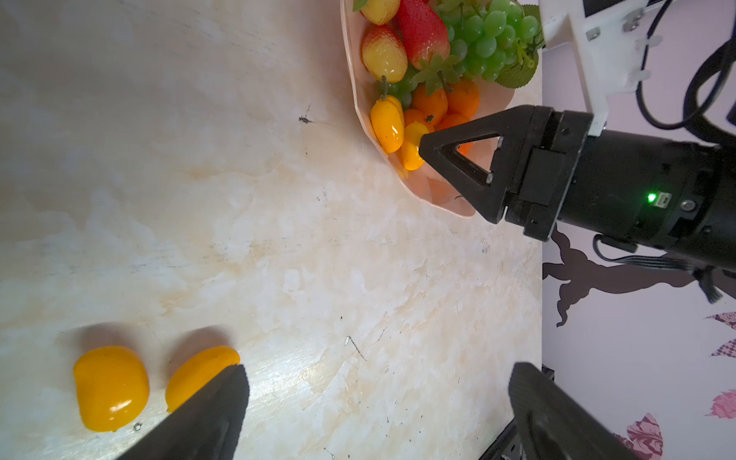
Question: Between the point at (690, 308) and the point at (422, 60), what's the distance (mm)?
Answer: 660 mm

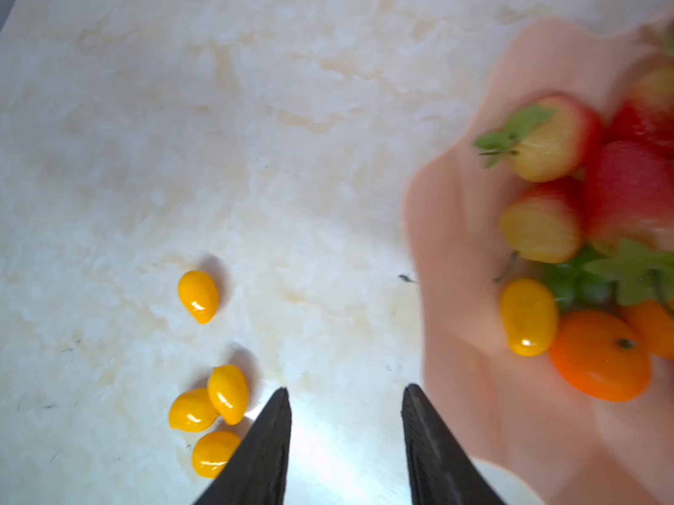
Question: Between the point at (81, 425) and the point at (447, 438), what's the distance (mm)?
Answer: 322 mm

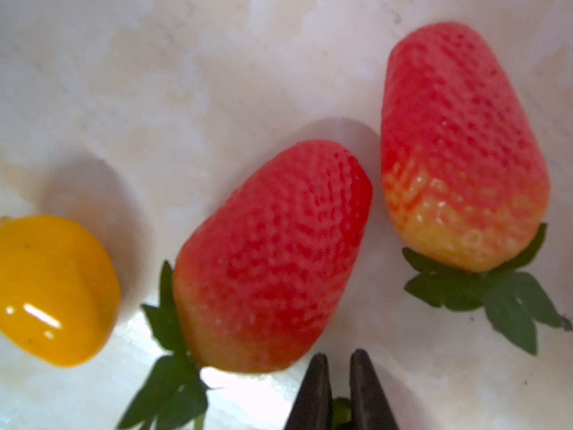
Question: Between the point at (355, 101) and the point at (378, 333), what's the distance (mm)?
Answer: 70 mm

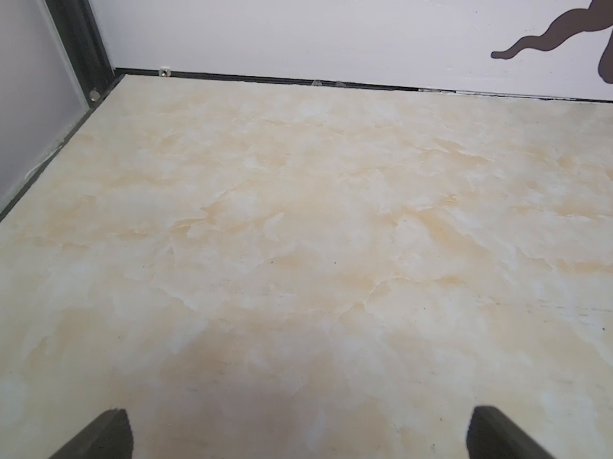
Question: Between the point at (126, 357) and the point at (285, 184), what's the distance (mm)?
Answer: 156 mm

